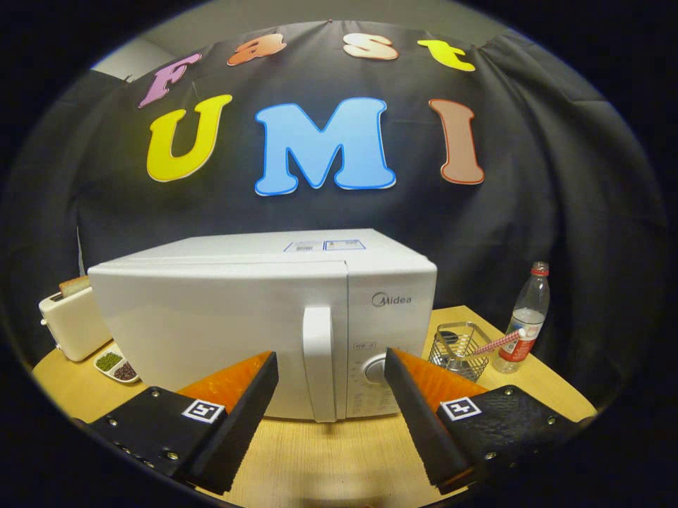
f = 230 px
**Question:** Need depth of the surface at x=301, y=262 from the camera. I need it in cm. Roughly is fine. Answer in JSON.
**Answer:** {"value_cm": 17}

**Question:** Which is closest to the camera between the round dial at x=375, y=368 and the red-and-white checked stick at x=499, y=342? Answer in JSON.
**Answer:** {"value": "round dial"}

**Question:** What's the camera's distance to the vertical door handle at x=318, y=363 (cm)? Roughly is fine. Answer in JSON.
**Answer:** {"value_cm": 15}

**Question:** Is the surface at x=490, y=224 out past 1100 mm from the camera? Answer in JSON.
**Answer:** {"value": false}

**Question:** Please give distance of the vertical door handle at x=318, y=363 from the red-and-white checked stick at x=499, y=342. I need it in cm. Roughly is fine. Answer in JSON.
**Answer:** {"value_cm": 24}

